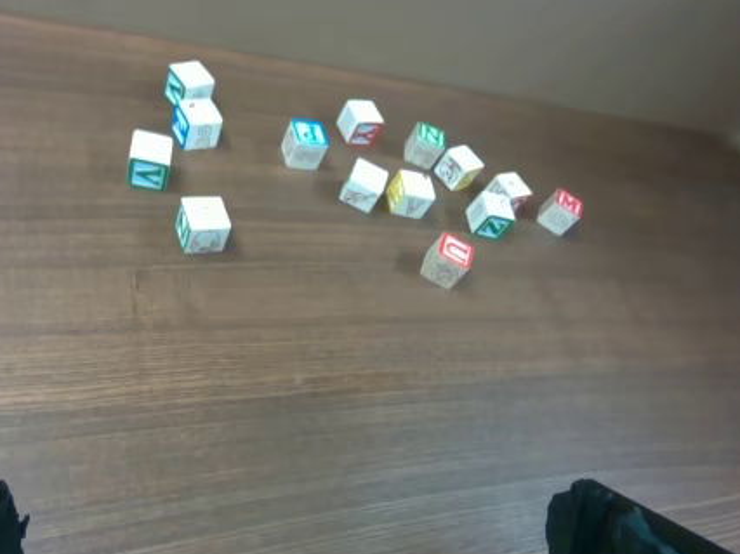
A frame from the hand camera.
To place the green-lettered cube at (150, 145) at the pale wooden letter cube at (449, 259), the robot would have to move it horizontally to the right in the image.
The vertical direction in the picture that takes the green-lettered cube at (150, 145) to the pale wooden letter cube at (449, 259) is down.
